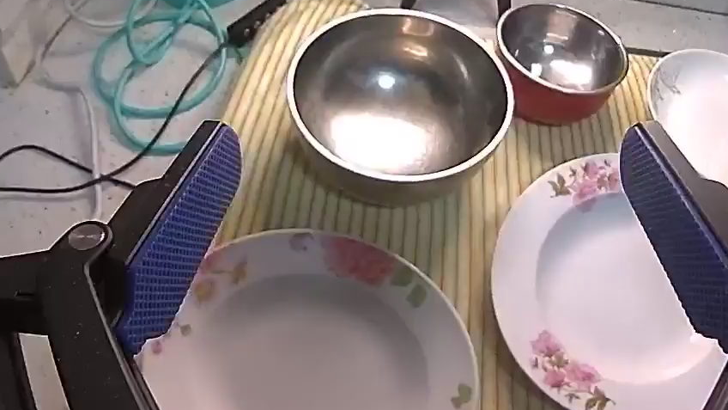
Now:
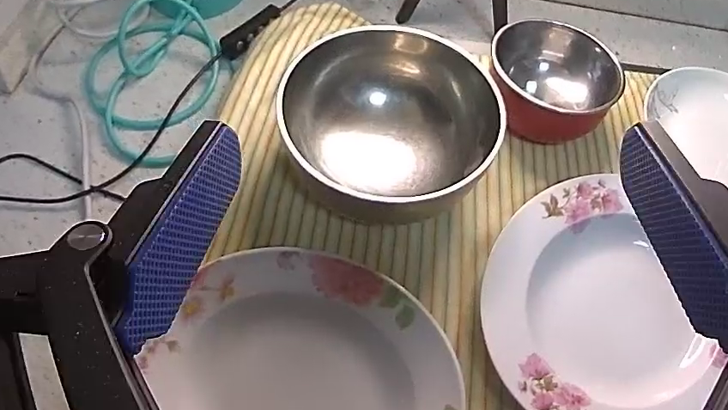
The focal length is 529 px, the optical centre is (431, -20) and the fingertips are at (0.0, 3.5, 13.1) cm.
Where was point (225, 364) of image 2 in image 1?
[238, 346]
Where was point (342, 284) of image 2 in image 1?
[354, 264]
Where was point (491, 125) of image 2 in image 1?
[498, 106]
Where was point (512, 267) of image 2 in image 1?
[521, 245]
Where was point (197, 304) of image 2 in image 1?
[210, 287]
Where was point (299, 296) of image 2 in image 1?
[311, 277]
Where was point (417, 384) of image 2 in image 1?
[430, 362]
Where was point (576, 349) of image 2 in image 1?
[586, 326]
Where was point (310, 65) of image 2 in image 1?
[318, 49]
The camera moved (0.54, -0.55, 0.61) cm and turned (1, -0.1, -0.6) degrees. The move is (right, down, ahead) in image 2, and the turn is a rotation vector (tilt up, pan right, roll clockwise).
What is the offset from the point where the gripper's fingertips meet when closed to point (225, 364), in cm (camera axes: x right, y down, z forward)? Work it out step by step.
Same point in image 1: (238, 346)
Lens distortion: too large to triangulate
Depth by eye ≈ 22.3 cm
Right of the camera ≈ -11.6 cm
Down from the camera ≈ 21.6 cm
From the fingertips = (right, down, depth) − fingertips = (-11.6, 21.6, 22.3) − (0.0, 3.5, 13.1) = (-11.6, 18.1, 9.2) cm
Between the fingers? no
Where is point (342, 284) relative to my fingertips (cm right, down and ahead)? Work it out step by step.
Same point in image 1: (354, 264)
Lens distortion: too large to triangulate
Depth by eye ≈ 26.4 cm
Right of the camera ≈ -5.1 cm
Down from the camera ≈ 17.4 cm
From the fingertips = (right, down, depth) − fingertips = (-5.1, 17.4, 26.4) − (0.0, 3.5, 13.1) = (-5.1, 13.9, 13.3) cm
Between the fingers? no
